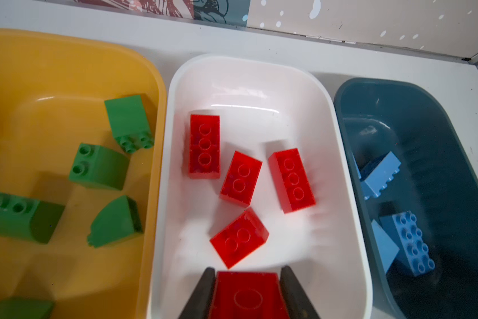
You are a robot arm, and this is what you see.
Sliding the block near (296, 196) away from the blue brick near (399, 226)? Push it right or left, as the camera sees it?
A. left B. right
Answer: A
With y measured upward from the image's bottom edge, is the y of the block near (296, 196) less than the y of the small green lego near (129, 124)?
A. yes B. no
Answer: A
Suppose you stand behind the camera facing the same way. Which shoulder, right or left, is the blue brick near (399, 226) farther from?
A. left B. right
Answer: A
